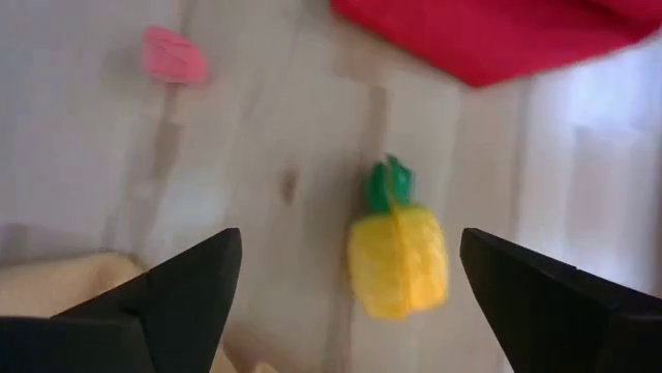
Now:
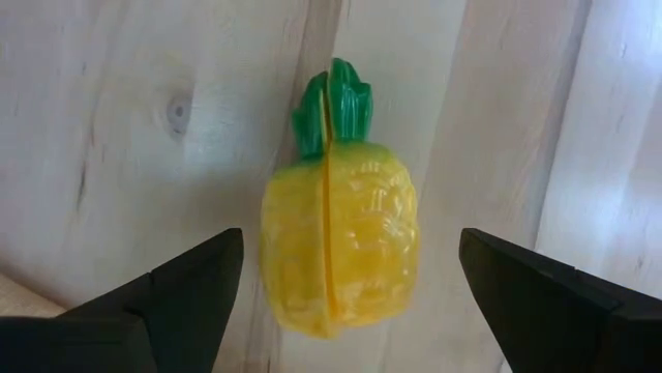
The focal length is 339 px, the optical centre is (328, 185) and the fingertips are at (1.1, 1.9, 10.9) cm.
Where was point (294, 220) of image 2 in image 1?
[376, 245]
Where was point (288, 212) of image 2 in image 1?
[371, 241]
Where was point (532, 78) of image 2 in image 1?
[499, 158]
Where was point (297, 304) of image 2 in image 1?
[382, 294]
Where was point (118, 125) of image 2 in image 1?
[252, 191]
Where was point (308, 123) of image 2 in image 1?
[378, 192]
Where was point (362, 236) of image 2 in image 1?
[422, 255]
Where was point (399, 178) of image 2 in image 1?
[434, 222]
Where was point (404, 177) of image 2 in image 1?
[435, 221]
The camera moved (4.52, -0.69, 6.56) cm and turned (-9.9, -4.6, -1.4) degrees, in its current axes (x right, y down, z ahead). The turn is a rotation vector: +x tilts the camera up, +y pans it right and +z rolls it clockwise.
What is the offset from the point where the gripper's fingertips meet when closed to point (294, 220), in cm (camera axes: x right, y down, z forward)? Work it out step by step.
Same point in image 1: (376, 245)
Lens distortion: small
Corrected for the turn = (376, 245) rotated by (9.9, 4.6, 1.4) degrees = (402, 188)
Shift in x = 402 - 294 = 108 px
Pixels from centre = 402 - 328 = 74 px
Depth = (focal length * move right - pixels from centre * move ahead) / shift = (339 * 4.52 - 74 * 6.56) / 108 = (1532.28 - 485.44) / 108 = 1046.84 / 108 = 9.7 cm
Right of the camera = (x - centre x) * depth / focal length = (294 - 328) * 9.7 / 339 = -1.0 cm
Down from the camera = (y - centre y) * depth / focal length = (220 - 185) * 9.7 / 339 = 1.0 cm
Offset = (right, down, depth) - fingertips = (-1.0, 1.0, 9.7) - (1.1, 1.9, 10.9) = (-2.1, -0.9, -1.2) cm
Would the fingertips close on that exact spot? maybe
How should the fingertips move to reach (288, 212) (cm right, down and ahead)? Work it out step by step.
Same point in image 1: (371, 241)
Lens distortion: small
Corrected for the turn = (371, 241) rotated by (9.9, 4.6, 1.4) degrees = (398, 184)
Shift in x = 398 - 288 = 110 px
Pixels from centre = 398 - 328 = 70 px
Depth = (focal length * move right - pixels from centre * move ahead) / shift = (339 * 4.52 - 70 * 6.56) / 110 = (1532.28 - 459.2) / 110 = 1073.08 / 110 = 9.8 cm
Right of the camera = (x - centre x) * depth / focal length = (288 - 328) * 9.8 / 339 = -1.2 cm
Down from the camera = (y - centre y) * depth / focal length = (212 - 185) * 9.8 / 339 = 0.8 cm
Offset = (right, down, depth) - fingertips = (-1.2, 0.8, 9.8) - (1.1, 1.9, 10.9) = (-2.3, -1.1, -1.1) cm
Would the fingertips close on that exact spot? maybe
